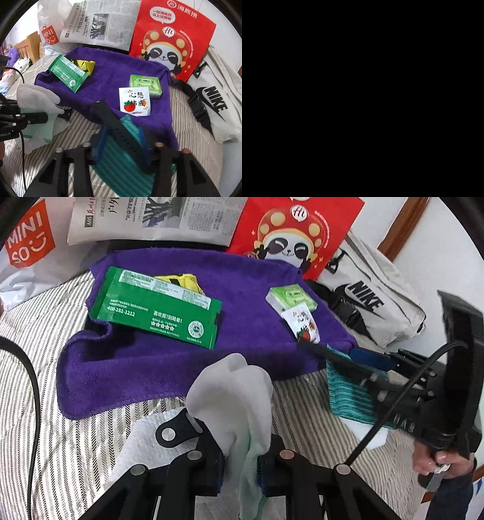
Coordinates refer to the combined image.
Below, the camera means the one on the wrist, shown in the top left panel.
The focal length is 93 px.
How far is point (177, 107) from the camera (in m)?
0.226
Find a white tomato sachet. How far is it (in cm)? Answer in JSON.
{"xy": [134, 101], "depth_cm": 18.6}
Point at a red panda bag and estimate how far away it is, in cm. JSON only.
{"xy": [170, 38], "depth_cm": 19.3}
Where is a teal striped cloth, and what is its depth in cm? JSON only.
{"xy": [121, 171], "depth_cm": 9.0}
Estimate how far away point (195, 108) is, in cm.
21.3
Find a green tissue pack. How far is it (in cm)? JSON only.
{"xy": [145, 85], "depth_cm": 20.3}
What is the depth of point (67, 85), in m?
0.194
